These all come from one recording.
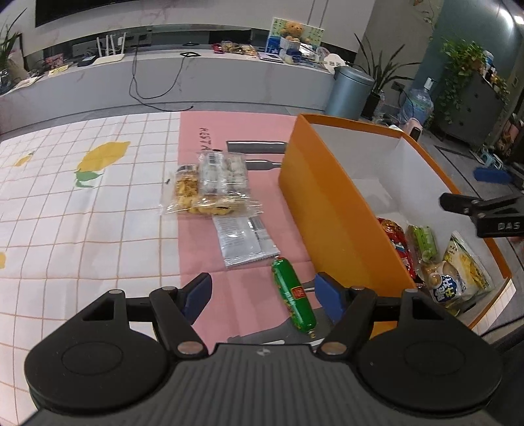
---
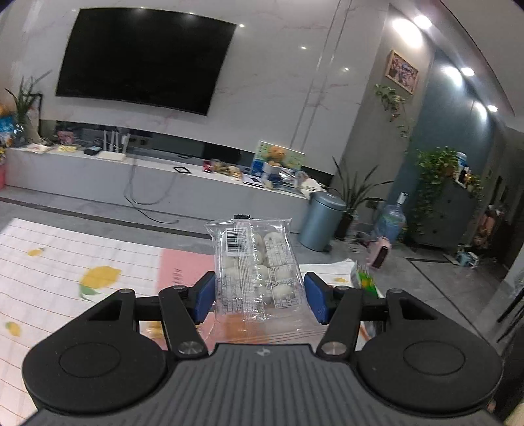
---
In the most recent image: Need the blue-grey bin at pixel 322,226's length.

42.8 centimetres.

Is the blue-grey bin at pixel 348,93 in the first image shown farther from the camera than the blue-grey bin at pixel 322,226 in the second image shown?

No.

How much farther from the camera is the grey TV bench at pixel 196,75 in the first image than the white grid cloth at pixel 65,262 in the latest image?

77.7 centimetres.

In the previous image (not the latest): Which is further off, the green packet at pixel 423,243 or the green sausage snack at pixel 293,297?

The green packet.

